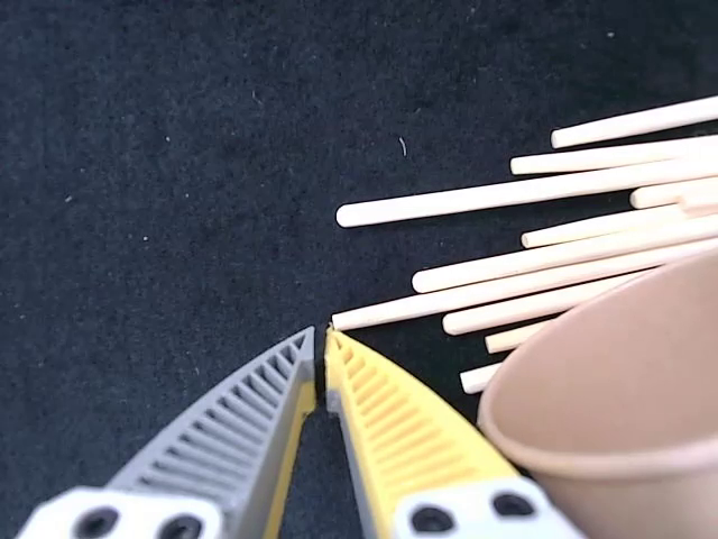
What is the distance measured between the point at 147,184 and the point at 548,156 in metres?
0.106

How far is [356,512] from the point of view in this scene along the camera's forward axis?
0.421 feet

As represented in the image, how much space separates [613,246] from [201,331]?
106 millimetres

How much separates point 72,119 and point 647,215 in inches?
6.08

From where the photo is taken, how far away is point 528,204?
0.437 feet

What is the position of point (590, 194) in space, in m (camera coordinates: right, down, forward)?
(0.063, -0.018, 0.132)

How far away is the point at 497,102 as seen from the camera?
137 mm

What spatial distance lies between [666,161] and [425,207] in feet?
0.200

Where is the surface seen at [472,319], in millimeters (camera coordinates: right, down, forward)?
(32, 14, 128)

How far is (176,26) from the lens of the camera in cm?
14.4

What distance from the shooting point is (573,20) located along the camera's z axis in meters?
0.138

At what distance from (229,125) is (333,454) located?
0.091 meters

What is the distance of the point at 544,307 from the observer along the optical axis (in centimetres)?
12.7

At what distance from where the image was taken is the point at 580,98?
0.446ft

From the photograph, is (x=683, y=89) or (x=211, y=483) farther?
(x=683, y=89)

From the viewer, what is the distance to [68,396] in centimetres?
13.4

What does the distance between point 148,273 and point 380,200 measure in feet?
0.213

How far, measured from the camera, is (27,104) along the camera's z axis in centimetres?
14.3

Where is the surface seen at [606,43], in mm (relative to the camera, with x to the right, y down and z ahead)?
(69, -59, 137)

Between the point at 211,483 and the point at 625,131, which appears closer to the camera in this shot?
the point at 211,483

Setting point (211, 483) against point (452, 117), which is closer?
point (211, 483)
